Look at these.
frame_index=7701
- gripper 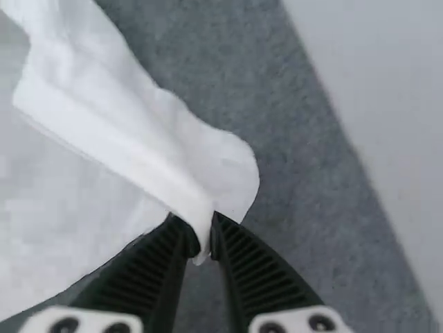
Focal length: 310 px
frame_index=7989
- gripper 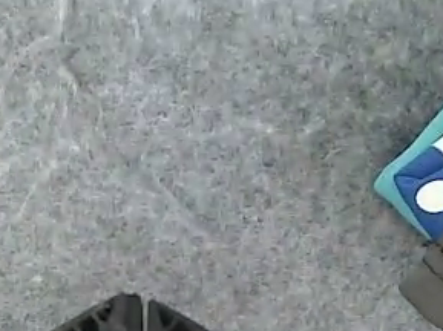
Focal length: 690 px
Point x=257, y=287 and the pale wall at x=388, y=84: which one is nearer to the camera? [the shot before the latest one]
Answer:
Point x=257, y=287.
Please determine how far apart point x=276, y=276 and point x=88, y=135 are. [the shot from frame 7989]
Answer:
Roughly 8.1 centimeters.
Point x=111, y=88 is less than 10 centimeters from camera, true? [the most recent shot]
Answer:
No.
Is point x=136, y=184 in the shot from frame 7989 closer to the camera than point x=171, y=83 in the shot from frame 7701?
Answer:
Yes.
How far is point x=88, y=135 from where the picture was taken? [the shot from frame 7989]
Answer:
Roughly 22.0 centimeters.
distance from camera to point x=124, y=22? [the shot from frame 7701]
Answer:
Roughly 27.0 centimeters.
